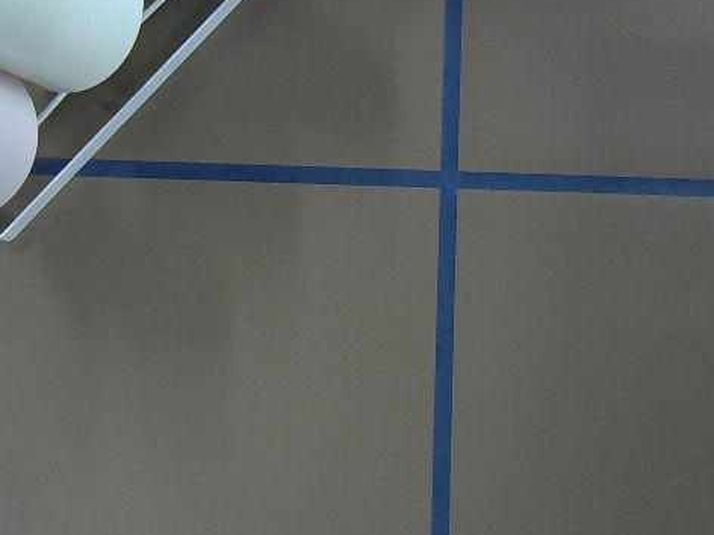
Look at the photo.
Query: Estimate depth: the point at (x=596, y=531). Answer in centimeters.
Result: 39.6cm
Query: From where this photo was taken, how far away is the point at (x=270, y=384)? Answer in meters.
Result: 0.391m
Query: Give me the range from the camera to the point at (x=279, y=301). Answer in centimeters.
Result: 39.3cm
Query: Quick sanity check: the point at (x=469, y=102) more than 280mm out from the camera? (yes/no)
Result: Yes
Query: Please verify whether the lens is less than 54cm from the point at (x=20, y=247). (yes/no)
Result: Yes
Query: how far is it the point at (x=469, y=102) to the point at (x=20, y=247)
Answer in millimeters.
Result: 265mm
